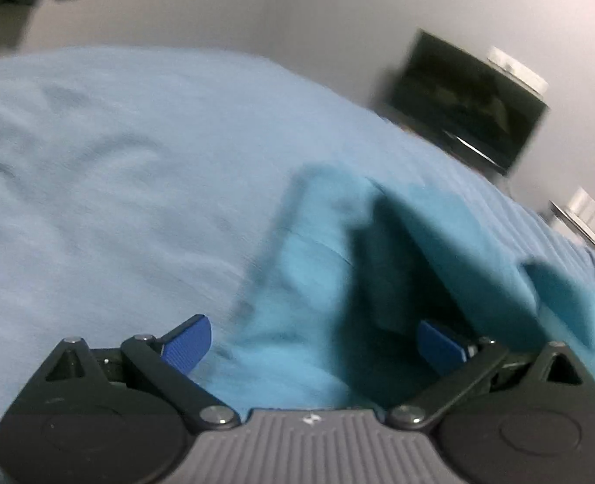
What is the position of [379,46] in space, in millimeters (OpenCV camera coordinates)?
(517, -1264, 1778)

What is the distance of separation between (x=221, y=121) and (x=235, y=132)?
36mm

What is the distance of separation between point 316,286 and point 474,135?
67.03 inches

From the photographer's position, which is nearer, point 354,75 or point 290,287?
point 290,287

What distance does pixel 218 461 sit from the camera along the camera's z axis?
50mm

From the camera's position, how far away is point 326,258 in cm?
23.2

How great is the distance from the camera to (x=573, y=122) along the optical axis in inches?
50.02

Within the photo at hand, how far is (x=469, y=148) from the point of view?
1.54 metres

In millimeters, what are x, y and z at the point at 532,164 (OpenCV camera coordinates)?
(1357, -451, 1488)

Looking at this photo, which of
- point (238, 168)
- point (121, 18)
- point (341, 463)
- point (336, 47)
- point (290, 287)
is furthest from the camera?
point (336, 47)

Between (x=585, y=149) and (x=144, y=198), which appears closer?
(x=144, y=198)

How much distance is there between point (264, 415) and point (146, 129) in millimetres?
335

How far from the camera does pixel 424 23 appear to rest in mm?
1573

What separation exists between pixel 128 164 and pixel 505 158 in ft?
5.81

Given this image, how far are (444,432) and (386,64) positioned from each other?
2.17 m

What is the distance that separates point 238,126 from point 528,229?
720 millimetres

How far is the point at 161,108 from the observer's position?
1.205 feet

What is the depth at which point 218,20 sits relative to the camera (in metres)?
1.82

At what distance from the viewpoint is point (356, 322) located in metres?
0.22

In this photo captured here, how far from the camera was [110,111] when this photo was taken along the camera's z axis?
0.31m

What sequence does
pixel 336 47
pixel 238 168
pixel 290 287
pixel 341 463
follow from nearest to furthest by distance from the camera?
pixel 341 463
pixel 290 287
pixel 238 168
pixel 336 47

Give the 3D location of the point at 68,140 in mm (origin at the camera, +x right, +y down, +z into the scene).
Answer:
(-227, -99, 250)

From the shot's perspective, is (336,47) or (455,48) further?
(336,47)
